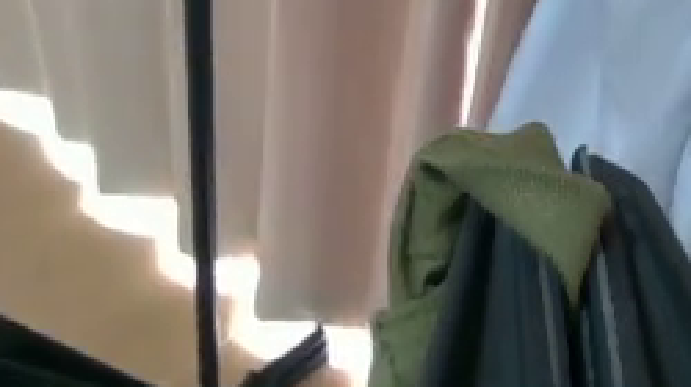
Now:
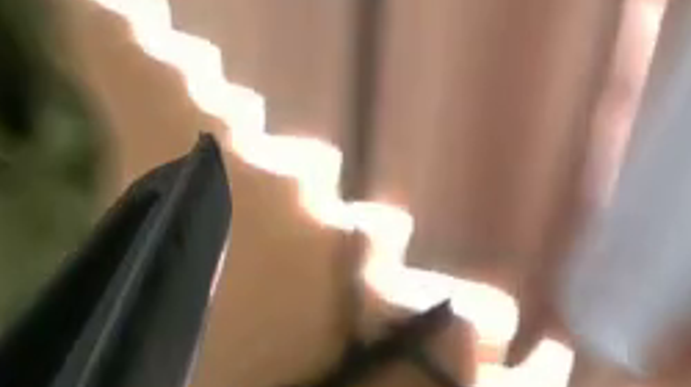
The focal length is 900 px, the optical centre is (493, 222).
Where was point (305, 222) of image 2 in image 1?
[163, 284]
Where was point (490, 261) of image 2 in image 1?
[345, 302]
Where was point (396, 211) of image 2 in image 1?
[244, 263]
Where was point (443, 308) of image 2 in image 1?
[315, 352]
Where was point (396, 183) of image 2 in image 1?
[238, 234]
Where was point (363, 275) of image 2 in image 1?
[225, 332]
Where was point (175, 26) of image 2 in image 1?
[4, 86]
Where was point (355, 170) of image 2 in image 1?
[196, 222]
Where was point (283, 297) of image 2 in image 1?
[139, 357]
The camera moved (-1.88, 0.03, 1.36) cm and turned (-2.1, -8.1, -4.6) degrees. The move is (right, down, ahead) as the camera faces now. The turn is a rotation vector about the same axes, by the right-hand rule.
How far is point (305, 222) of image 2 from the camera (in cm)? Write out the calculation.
Same point in image 1: (163, 284)
Lens distortion: small
With the camera's turn undone = (163, 284) rotated by (2.1, 8.1, 4.6) degrees = (299, 229)
Parallax in y = 229 - 222 = 7 px, too small to triangulate
Estimated depth: about 121.6 cm
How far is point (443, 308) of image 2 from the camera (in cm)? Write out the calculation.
Same point in image 1: (315, 352)
Lens distortion: small
With the camera's turn undone = (315, 352) rotated by (2.1, 8.1, 4.6) degrees = (437, 307)
Parallax in x = 437 - 443 = -6 px, too small to triangulate
Estimated depth: about 112.5 cm
